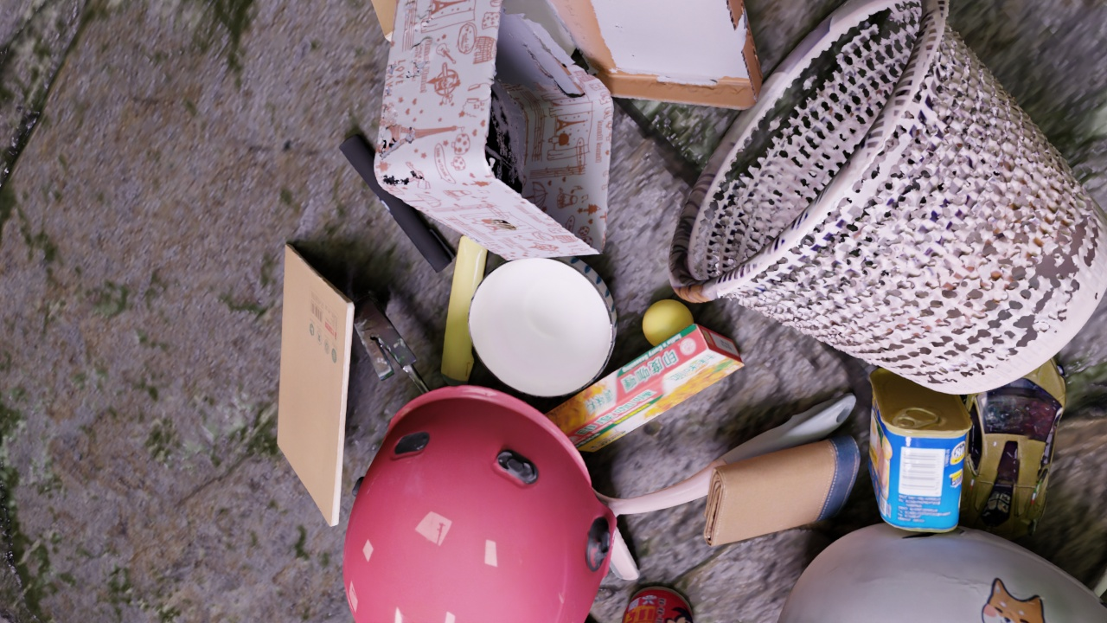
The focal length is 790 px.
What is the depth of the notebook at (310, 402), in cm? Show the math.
Edges: (287, 245), (337, 524)
True size across the view ~ 24.8 cm
Size in pixels = sqrt((337 - 287)**2 + (524 - 245)**2) = 283 px
Depth = focal length * true size / size in pixels = 790 * 24.8 / 283 = 69.2 cm
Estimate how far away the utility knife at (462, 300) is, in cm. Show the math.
Edges: (472, 240), (455, 384)
True size across the view ~ 12.2 cm
Size in pixels = sqrt((472 - 455)**2 + (384 - 240)**2) = 145 px
Depth = focal length * true size / size in pixels = 790 * 12.2 / 145 = 66.5 cm
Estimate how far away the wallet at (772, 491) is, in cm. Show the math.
Edges: (705, 509), (858, 471)
True size across the view ~ 12.3 cm
Size in pixels = sqrt((858 - 705)**2 + (509 - 471)**2) = 158 px
Depth = focal length * true size / size in pixels = 790 * 12.3 / 158 = 61.5 cm
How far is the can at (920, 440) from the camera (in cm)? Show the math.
Edges: (916, 383), (914, 531)
True size across the view ~ 10.9 cm
Size in pixels = sqrt((916 - 914)**2 + (531 - 383)**2) = 148 px
Depth = focal length * true size / size in pixels = 790 * 10.9 / 148 = 58.2 cm
